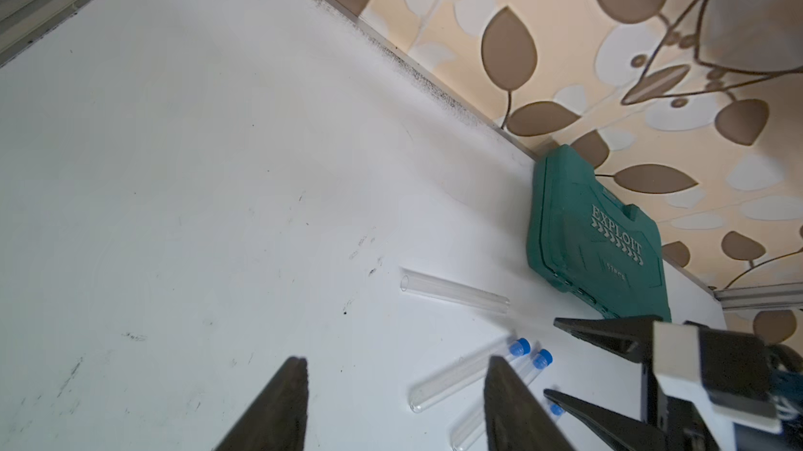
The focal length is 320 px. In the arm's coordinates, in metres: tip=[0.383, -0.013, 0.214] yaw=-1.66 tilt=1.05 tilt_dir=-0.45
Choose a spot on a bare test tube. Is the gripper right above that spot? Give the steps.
Bare test tube: at (422, 284)
Spot straight below the gripper: (261, 370)
Offset right in the picture ≈ 0.146 m
Offset up in the picture ≈ 0.075 m
Picture right, in the arm's axes = (cos(yaw), sin(yaw)) = (cos(-1.66), sin(-1.66)) = (-0.089, -0.996)
Picture up, in the arm's axes = (-sin(yaw), cos(yaw)) = (0.996, -0.089)
Move = offset right × picture right + offset up × picture up = 0.146 × (-0.089, -0.996) + 0.075 × (0.996, -0.089) = (0.062, -0.152) m
New position = tip + move = (0.383, -0.013) + (0.062, -0.152) = (0.445, -0.165) m
Length of the move = √(0.062² + (-0.152)²) = 0.164 m
Lined up (within 0.02 m)? 0.164 ≥ 0.02, so no
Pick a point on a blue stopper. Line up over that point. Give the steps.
Blue stopper: at (544, 358)
Spot straight below the gripper: (261, 370)
Offset right in the picture ≈ 0.307 m
Offset up in the picture ≈ 0.010 m
Picture right, in the arm's axes = (cos(yaw), sin(yaw)) = (cos(-1.66), sin(-1.66)) = (-0.089, -0.996)
Picture up, in the arm's axes = (-sin(yaw), cos(yaw)) = (0.996, -0.089)
Move = offset right × picture right + offset up × picture up = 0.307 × (-0.089, -0.996) + 0.010 × (0.996, -0.089) = (-0.017, -0.307) m
New position = tip + move = (0.383, -0.013) + (-0.017, -0.307) = (0.366, -0.320) m
Length of the move = √((-0.017)² + (-0.307)²) = 0.307 m
Lined up before the move (within 0.02 m)? 0.307 ≥ 0.02, so no
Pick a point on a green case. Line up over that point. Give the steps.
Green case: at (592, 240)
Spot straight below the gripper: (261, 370)
Offset right in the picture ≈ 0.382 m
Offset up in the picture ≈ 0.144 m
Picture right, in the arm's axes = (cos(yaw), sin(yaw)) = (cos(-1.66), sin(-1.66)) = (-0.089, -0.996)
Picture up, in the arm's axes = (-sin(yaw), cos(yaw)) = (0.996, -0.089)
Move = offset right × picture right + offset up × picture up = 0.382 × (-0.089, -0.996) + 0.144 × (0.996, -0.089) = (0.109, -0.393) m
New position = tip + move = (0.383, -0.013) + (0.109, -0.393) = (0.492, -0.406) m
Length of the move = √(0.109² + (-0.393)²) = 0.408 m
Lined up before the move (within 0.02 m)? 0.408 ≥ 0.02, so no
